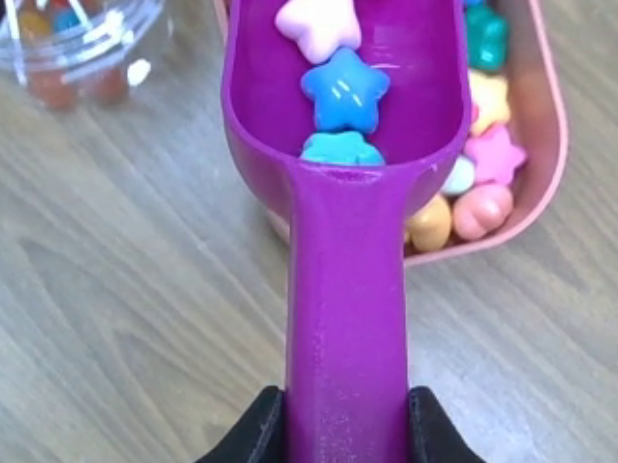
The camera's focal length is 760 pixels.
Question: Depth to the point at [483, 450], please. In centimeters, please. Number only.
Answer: 27.2

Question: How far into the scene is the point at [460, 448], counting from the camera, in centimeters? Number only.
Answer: 10.6

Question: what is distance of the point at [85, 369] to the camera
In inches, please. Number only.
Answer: 10.6

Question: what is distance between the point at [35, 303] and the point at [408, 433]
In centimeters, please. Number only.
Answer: 18.4

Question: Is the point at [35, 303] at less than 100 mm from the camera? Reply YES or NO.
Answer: NO

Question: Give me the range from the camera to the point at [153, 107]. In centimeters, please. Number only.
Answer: 28.1

